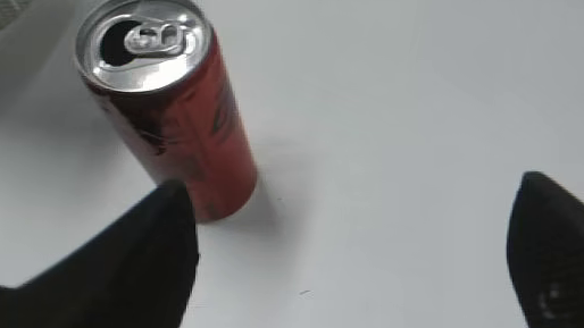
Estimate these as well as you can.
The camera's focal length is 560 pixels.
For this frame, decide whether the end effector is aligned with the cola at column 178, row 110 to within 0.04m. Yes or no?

no

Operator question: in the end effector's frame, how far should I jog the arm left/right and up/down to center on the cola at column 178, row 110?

7.1cm to the left; 2.3cm down

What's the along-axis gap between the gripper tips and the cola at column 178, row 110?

around 11.0cm

